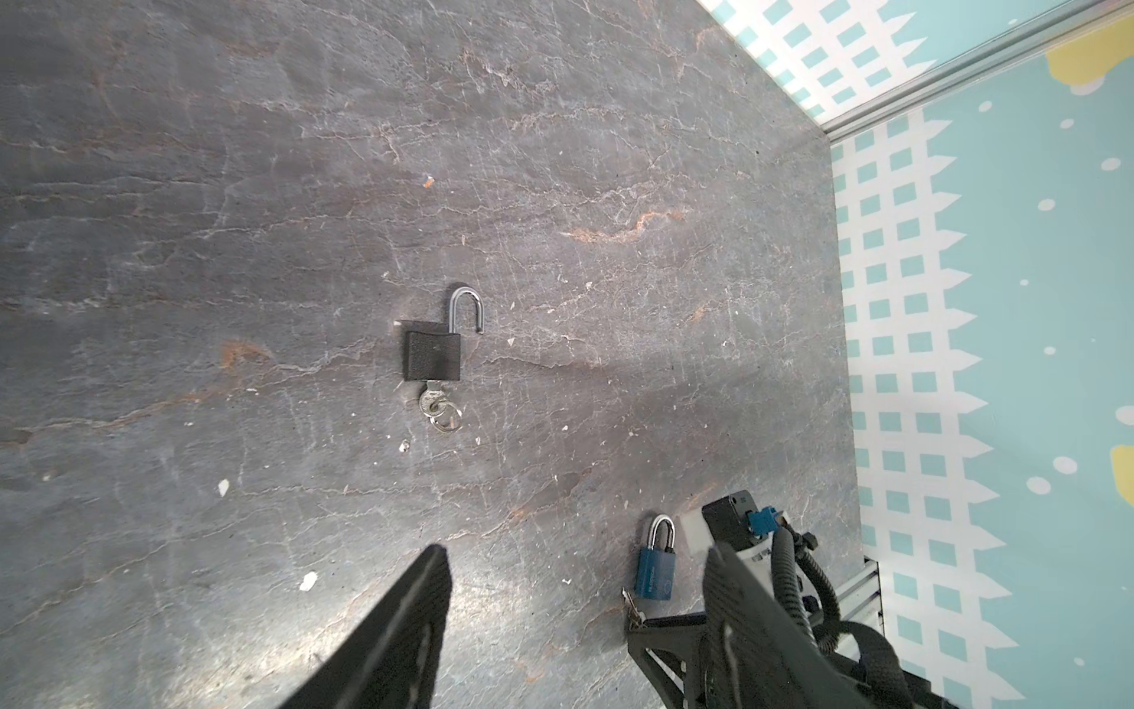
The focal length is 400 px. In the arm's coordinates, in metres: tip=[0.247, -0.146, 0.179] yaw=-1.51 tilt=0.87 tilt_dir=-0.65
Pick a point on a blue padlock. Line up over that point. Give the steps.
Blue padlock: pixel (655, 559)
Where the gripper would land: (387, 478)
Gap right in the picture ≈ 0.211 m
Gap up in the picture ≈ -0.081 m
Picture right, in the arm's axes = (cos(yaw), sin(yaw)) = (cos(-1.51), sin(-1.51)) = (0.061, -0.998)
Picture up, in the arm's axes = (-sin(yaw), cos(yaw)) = (0.998, 0.061)
Move = gap right × picture right + gap up × picture up = 0.211 × (0.061, -0.998) + (-0.081) × (0.998, 0.061) = (-0.068, -0.216) m
New position = tip + move = (0.247, -0.146) + (-0.068, -0.216) = (0.179, -0.362) m
Distance to move = √((-0.068)² + (-0.216)²) = 0.226 m
Already lined up (within 0.02 m)? 0.226 ≥ 0.02, so no
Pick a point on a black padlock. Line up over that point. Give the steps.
Black padlock: pixel (431, 350)
Where the gripper would land: (387, 478)
Gap right in the picture ≈ 0.018 m
Gap up in the picture ≈ 0.069 m
Picture right, in the arm's axes = (cos(yaw), sin(yaw)) = (cos(-1.51), sin(-1.51)) = (0.061, -0.998)
Picture up, in the arm's axes = (-sin(yaw), cos(yaw)) = (0.998, 0.061)
Move = gap right × picture right + gap up × picture up = 0.018 × (0.061, -0.998) + 0.069 × (0.998, 0.061) = (0.070, -0.014) m
New position = tip + move = (0.247, -0.146) + (0.070, -0.014) = (0.317, -0.160) m
Distance to move = √(0.070² + (-0.014)²) = 0.071 m
Already lined up (within 0.02 m)? 0.071 ≥ 0.02, so no
